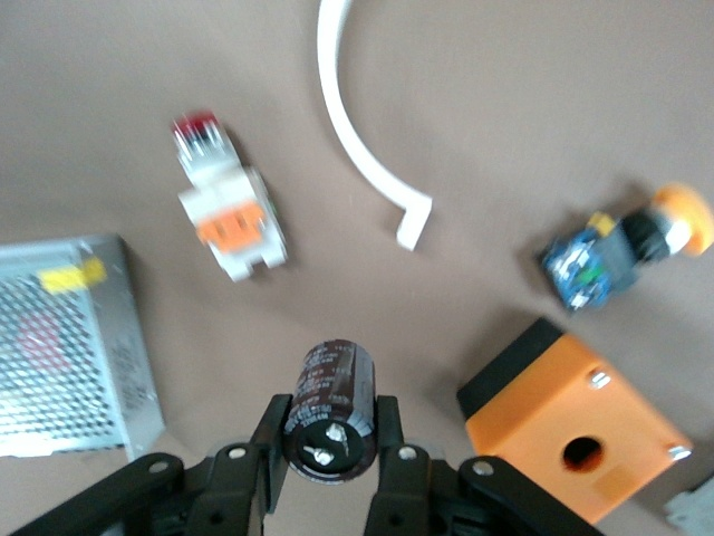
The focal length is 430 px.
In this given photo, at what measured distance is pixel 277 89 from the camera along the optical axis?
22.9 cm

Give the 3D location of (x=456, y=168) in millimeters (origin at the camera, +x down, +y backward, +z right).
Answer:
(-58, -239, 53)

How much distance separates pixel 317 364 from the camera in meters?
0.16

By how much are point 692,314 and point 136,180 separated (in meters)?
0.34

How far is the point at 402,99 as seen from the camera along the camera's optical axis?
0.754 feet

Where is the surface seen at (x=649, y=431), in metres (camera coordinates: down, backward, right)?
(0.079, -0.214, 0.144)

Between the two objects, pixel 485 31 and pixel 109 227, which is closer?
pixel 485 31

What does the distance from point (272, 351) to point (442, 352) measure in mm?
104

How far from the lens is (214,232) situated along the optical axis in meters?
0.22

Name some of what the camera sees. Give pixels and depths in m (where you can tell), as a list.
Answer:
- metal mesh box [66,346]
- capacitor [330,408]: 0.136 m

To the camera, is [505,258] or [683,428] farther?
[683,428]

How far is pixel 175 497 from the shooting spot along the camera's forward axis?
0.11m

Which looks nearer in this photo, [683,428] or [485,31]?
[485,31]

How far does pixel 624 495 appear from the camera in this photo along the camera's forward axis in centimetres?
22.3

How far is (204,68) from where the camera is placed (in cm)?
22.7

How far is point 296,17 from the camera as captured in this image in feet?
0.72

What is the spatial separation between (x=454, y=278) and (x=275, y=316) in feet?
0.36

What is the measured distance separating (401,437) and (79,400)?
0.651ft
